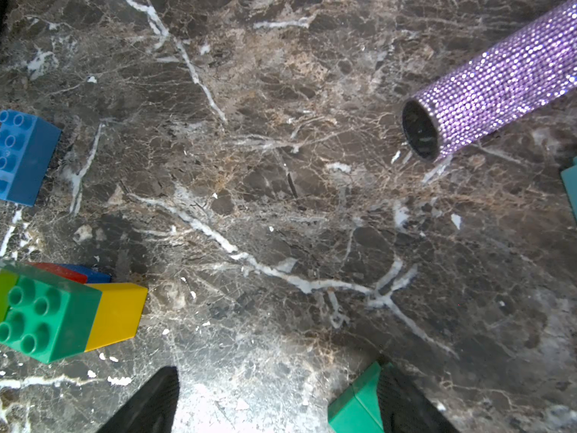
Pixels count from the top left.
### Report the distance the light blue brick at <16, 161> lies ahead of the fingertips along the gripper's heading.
Around 13 cm.

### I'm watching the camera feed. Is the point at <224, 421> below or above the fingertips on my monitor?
Below.

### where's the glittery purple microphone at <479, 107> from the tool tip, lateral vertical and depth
Right 10 cm; up 8 cm; forward 7 cm.

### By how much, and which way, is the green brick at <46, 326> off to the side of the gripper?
Left 11 cm.

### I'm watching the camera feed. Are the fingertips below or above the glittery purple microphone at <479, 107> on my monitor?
Below.

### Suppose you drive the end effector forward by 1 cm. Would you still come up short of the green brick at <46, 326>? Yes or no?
Yes.

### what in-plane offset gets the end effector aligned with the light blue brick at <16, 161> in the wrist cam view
Left 20 cm; up 5 cm.

